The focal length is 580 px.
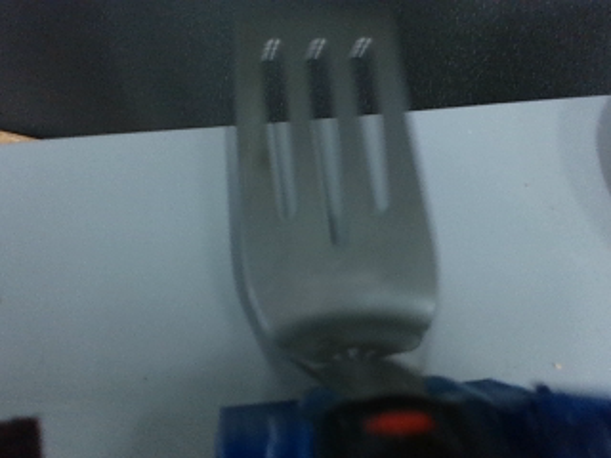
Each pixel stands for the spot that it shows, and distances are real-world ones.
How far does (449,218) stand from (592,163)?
0.04 metres

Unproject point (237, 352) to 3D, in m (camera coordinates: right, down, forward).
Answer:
(-0.016, 0.026, 0.121)

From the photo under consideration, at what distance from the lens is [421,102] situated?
349 millimetres

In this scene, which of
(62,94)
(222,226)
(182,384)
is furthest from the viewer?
(62,94)

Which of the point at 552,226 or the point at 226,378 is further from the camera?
the point at 552,226

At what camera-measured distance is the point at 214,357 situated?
12.0 cm

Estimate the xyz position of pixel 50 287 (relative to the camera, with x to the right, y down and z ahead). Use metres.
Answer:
(-0.057, 0.013, 0.126)

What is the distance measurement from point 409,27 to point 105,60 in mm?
192

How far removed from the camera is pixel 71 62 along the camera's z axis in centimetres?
37.8

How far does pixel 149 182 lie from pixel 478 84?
24.1cm

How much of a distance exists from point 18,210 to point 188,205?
0.126ft

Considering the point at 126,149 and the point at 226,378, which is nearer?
the point at 226,378

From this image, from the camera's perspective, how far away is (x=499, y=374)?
0.12 metres

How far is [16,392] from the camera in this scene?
11.4cm

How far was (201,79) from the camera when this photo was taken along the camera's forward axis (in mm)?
372

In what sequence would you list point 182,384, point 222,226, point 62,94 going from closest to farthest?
point 182,384, point 222,226, point 62,94

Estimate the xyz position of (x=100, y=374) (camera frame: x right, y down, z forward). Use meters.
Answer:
(-0.043, 0.029, 0.117)

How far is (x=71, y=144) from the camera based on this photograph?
0.483 feet

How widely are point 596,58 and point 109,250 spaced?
0.27 m

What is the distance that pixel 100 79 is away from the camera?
387 mm

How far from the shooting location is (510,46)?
308 mm

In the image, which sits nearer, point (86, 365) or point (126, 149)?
point (86, 365)

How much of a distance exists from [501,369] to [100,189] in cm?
10.0
